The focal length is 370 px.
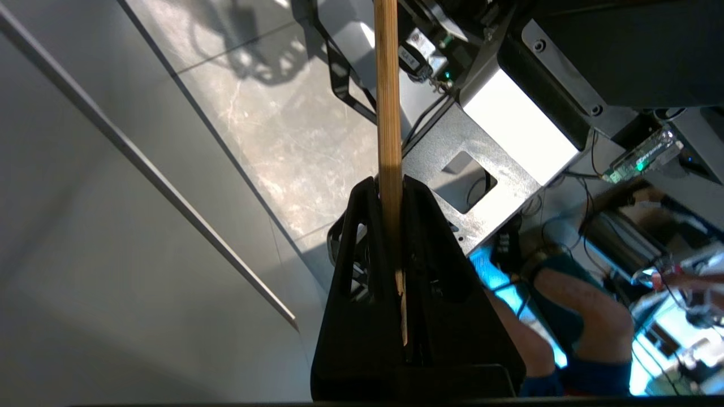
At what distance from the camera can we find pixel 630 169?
1.255ft

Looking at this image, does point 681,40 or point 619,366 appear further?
point 619,366

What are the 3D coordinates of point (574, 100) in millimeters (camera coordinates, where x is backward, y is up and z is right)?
(-360, 105, 209)

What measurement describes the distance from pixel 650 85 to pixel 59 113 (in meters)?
0.498

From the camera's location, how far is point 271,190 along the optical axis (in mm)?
1100

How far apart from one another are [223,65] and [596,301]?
1412 mm

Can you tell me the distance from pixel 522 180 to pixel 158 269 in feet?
1.251

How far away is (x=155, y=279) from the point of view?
1.126 ft

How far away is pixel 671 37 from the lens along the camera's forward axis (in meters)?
0.241

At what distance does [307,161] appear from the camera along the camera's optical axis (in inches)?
42.55

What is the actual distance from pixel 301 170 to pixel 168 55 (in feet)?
1.465

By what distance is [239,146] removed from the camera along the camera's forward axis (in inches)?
38.20

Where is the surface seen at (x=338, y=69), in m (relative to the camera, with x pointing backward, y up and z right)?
(-0.676, 0.253, -0.044)

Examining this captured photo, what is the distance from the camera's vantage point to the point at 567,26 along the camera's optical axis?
30.8cm

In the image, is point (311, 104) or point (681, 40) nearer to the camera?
point (681, 40)

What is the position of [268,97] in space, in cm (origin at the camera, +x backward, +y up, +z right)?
(-91.7, 27.4, -23.4)

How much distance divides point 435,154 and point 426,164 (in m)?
0.014

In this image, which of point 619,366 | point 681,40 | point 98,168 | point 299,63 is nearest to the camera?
point 681,40

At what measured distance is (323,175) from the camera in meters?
1.133

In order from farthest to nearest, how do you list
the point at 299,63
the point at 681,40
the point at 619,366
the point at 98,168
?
the point at 619,366 → the point at 299,63 → the point at 98,168 → the point at 681,40

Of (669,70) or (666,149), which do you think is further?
(666,149)

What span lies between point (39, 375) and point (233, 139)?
818 millimetres

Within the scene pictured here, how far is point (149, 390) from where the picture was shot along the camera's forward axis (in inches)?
10.53
